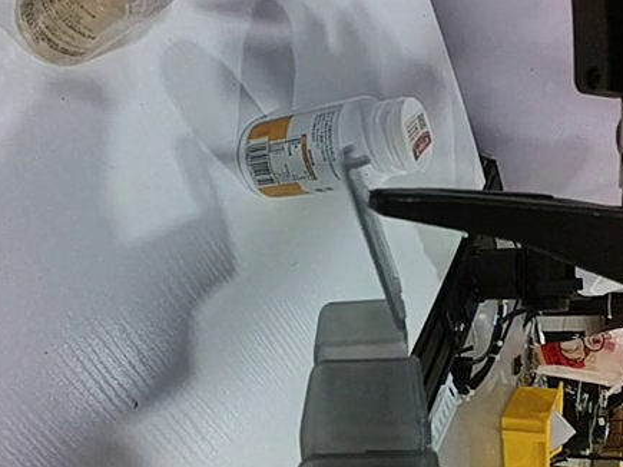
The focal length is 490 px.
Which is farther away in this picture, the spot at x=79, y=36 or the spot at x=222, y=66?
spot at x=222, y=66
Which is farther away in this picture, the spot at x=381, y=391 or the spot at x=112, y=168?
spot at x=112, y=168
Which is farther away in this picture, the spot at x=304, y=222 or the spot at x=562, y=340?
spot at x=562, y=340
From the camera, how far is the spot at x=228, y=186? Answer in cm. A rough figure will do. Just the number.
28
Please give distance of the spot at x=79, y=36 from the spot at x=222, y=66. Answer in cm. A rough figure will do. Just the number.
12
